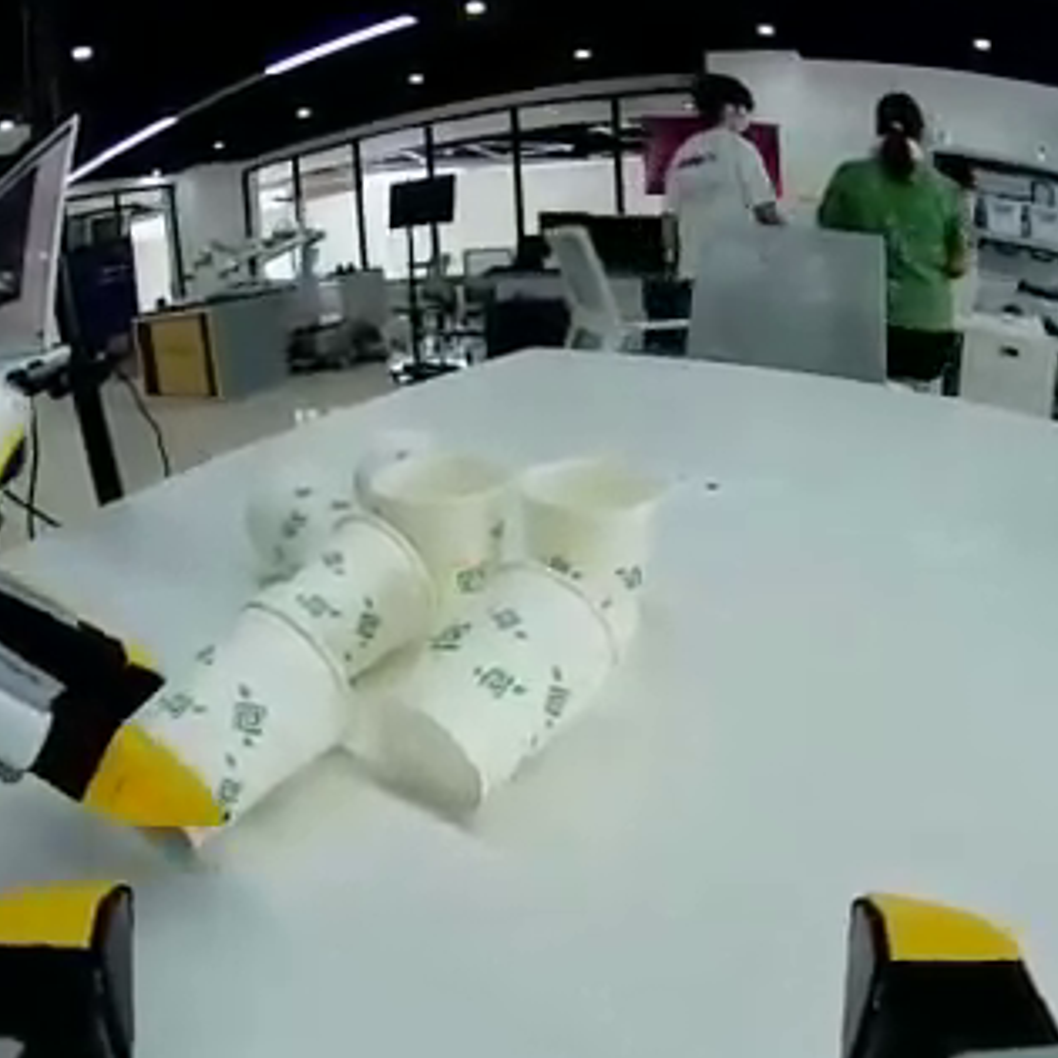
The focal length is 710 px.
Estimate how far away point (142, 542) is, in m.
0.54
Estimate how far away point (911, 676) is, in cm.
31.2
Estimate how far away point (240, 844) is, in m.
0.25
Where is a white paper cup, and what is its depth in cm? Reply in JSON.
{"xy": [522, 656], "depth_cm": 25.8}
